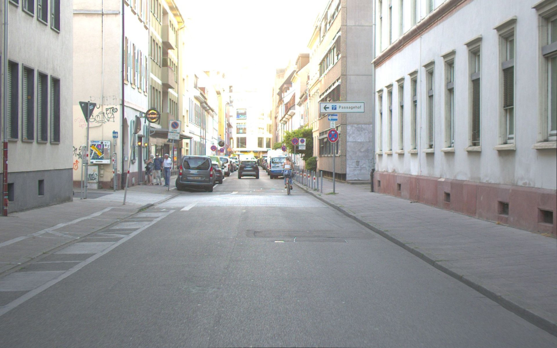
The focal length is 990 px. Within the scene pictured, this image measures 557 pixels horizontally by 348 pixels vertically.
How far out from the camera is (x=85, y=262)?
15.6m

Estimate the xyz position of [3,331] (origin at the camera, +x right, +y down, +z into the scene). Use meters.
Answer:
(-2.52, 1.48, 9.15)

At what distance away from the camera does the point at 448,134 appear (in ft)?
95.0

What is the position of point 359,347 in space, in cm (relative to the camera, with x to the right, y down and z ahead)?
(69, 146, 827)

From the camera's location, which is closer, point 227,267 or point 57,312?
point 57,312

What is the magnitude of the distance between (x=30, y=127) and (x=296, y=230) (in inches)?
330

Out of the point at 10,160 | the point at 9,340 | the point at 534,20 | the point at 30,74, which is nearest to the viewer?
the point at 9,340

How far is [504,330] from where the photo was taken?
9.27m

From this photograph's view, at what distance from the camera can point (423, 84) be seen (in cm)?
3410

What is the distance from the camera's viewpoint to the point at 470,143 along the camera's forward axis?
85.2 feet

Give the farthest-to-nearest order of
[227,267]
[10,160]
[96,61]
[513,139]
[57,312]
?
[96,61] > [10,160] > [513,139] > [227,267] > [57,312]

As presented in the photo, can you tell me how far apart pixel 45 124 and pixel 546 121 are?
1485cm

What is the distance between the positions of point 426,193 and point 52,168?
1194 centimetres

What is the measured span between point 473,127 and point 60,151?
12552 millimetres

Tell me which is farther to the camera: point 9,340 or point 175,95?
point 175,95

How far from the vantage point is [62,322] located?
375 inches

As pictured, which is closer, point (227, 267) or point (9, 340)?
point (9, 340)

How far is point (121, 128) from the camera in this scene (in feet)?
149

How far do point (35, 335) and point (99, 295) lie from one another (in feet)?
8.92

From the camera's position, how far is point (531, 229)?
1967 centimetres

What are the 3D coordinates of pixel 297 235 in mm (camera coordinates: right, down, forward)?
(440, 1361, 20867)

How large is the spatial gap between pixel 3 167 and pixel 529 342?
1733 cm

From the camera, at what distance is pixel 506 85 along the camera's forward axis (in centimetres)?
2200
